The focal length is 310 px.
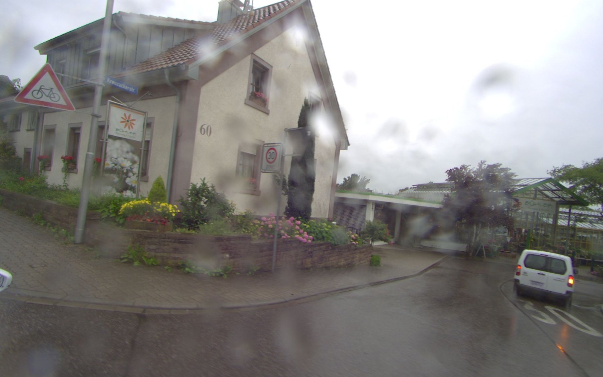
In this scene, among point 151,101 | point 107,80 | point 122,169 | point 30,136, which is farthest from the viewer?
point 30,136

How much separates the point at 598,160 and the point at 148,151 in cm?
3155

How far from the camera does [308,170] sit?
447 inches

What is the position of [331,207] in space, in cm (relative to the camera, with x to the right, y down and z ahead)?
(143, 53, 1560)

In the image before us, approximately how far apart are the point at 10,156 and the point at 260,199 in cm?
1072

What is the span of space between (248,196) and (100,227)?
17.4 ft

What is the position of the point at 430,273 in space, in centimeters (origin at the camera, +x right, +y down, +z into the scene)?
(584, 337, 1414)

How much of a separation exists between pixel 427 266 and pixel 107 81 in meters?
15.2

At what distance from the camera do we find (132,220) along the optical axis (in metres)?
6.08

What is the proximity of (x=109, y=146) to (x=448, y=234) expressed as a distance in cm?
2568

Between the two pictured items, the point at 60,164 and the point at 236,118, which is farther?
the point at 60,164

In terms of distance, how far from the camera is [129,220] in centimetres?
614

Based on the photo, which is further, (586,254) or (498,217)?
(586,254)

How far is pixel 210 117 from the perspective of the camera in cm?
899

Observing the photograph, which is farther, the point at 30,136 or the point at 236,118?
the point at 30,136

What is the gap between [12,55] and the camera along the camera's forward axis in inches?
198

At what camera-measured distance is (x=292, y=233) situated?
9.31 metres

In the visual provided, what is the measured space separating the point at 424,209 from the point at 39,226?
24622 millimetres

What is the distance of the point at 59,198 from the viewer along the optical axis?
24.4 feet

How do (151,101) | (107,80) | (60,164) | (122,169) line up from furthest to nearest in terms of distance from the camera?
(60,164)
(151,101)
(122,169)
(107,80)

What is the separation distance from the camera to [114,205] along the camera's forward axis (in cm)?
668

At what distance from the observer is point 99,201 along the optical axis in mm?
6938

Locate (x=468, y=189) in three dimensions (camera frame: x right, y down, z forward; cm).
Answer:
(1141, -50, 2142)
